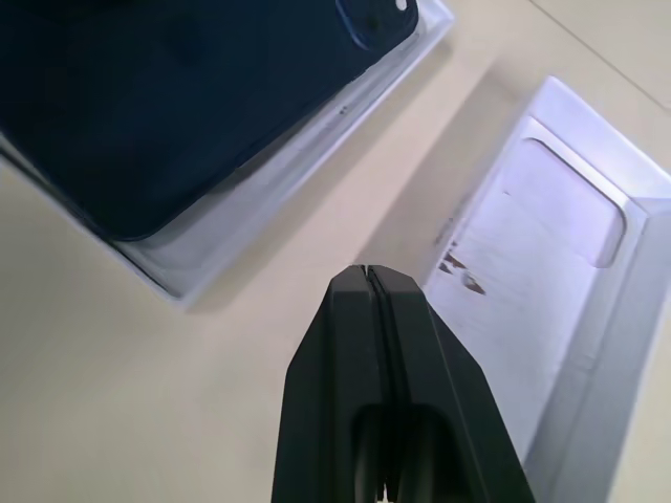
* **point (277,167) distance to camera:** 159mm
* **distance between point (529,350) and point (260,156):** 138mm
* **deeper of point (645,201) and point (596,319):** point (645,201)
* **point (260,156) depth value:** 158mm
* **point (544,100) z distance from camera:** 197mm
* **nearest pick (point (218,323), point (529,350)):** point (218,323)
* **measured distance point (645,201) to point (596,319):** 78mm
